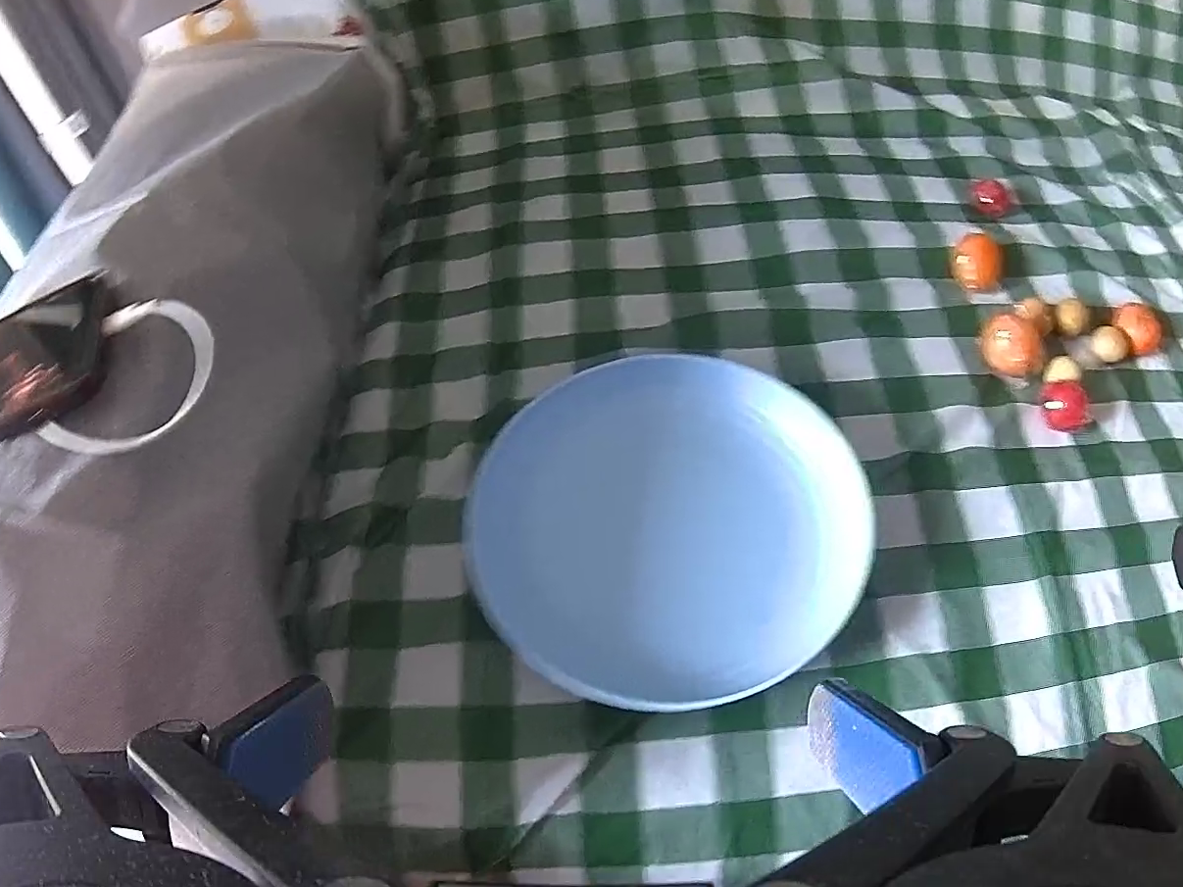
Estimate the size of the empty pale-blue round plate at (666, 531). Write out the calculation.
Actual span ≈ 20.3 cm
Edge pixels: (462, 533), (875, 533)
Span in pixels = 875 − 462 = 413 px
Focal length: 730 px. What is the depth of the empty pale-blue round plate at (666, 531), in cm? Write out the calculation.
Distance from the camera = focal length × actual span ÷ span in pixels = 730 × 20.3 ÷ 413 = 35.9 cm
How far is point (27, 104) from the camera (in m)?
0.517
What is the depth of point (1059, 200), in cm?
46.7
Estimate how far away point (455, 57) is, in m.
0.554
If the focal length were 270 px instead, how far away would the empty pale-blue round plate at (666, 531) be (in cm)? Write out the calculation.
Distance from the camera = focal length × actual span ÷ span in pixels = 270 × 20.3 ÷ 413 = 13.3 cm
